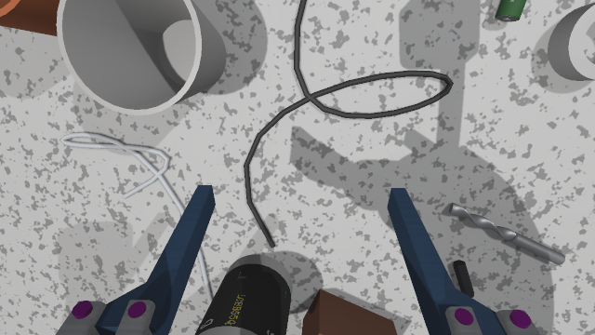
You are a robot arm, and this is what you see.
Input: how far ahead of the gripper tips is the drill bit near 509,235 along its axis
Report lengths in inches.
Output: Close to 2.7 inches.
Input: In the approach direction, what's the distance between the fingertips and the cup near 139,51, in inches?
Output: Something like 4.4 inches.
Input: Which is closer to the end-of-arm tool, point 314,80 or the driver bit near 463,277?
Output: It's point 314,80.
Input: Robot self-check: advance 6 inches in gripper direction; still short of point 87,99? Reply YES or NO.
Output: NO
Input: Could you tell me how far to the left or right the drill bit near 509,235 is from the fingers, in inches?
Output: Probably 6.4 inches right.
Input: How far ahead along the tool axis is point 318,140 from the TCP, in inches?
Output: Roughly 4.2 inches ahead of the tips.
Input: Is the closest approach of the TCP's axis to the cup near 139,51 within 2 inches? Reply YES or NO.
Output: NO
Input: How far to the left or right of where the gripper is pointing is point 318,140, in inches?
Output: 0.5 inches right, more or less.
